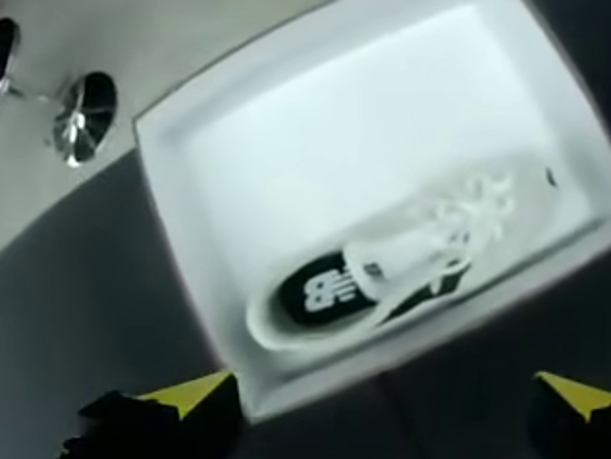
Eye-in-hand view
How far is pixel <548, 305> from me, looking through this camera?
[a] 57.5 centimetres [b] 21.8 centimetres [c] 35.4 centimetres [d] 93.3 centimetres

c

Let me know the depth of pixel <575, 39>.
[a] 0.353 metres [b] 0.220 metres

a

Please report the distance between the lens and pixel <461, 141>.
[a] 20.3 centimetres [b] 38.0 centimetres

b

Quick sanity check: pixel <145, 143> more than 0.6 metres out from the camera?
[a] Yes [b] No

b

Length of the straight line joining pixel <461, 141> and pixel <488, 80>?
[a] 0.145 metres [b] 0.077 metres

b

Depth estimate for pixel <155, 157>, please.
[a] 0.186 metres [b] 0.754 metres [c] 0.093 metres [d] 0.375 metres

d

